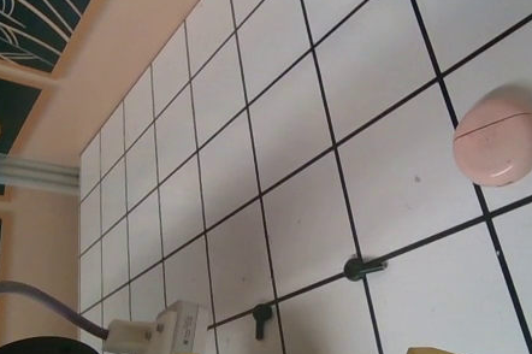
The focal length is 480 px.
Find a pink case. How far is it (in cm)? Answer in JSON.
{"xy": [497, 137], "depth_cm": 25.8}
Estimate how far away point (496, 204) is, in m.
0.27
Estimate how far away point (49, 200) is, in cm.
90.5
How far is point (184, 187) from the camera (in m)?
0.56
